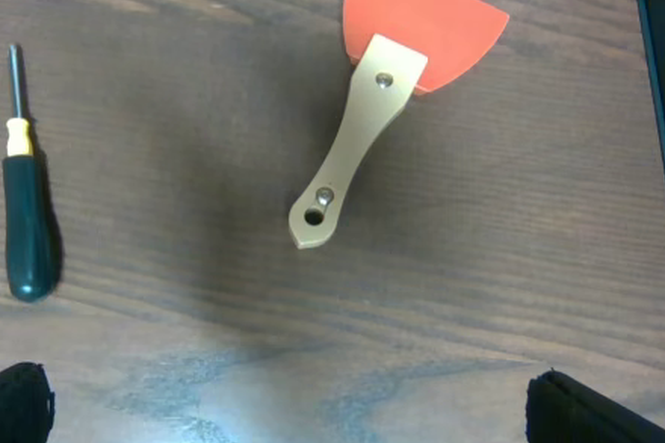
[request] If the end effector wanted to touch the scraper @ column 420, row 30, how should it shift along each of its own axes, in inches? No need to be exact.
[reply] 3 inches right, 2 inches up, 9 inches forward
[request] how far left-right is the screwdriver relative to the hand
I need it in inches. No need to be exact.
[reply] 5 inches left
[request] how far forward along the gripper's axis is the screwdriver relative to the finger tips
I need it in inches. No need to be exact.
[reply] ~6 inches
